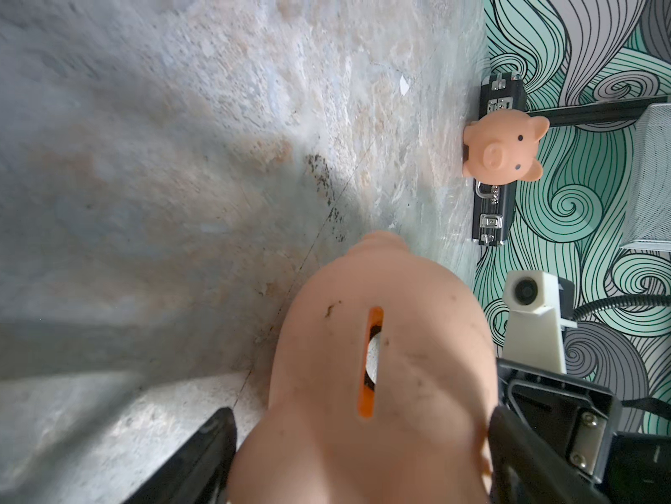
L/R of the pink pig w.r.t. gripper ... Right.
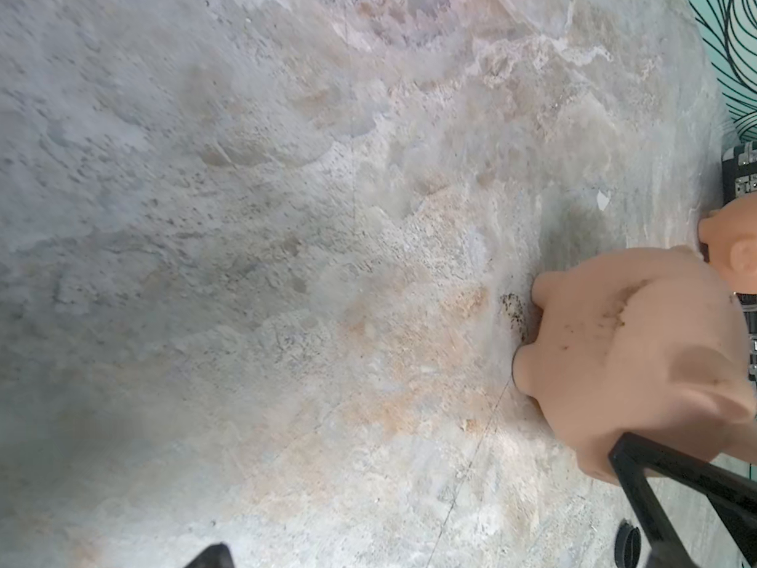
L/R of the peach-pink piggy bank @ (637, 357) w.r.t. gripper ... Right.
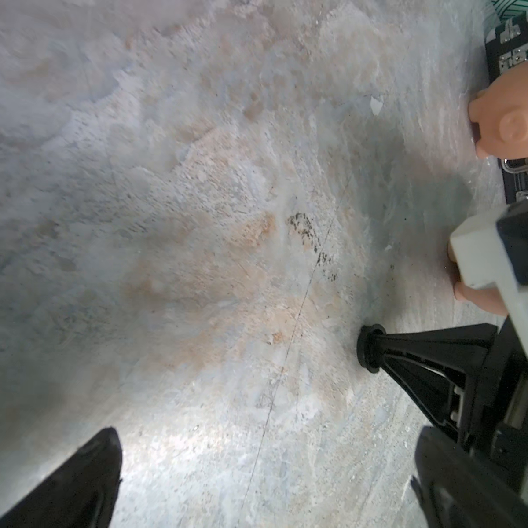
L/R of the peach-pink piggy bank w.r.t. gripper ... Right.
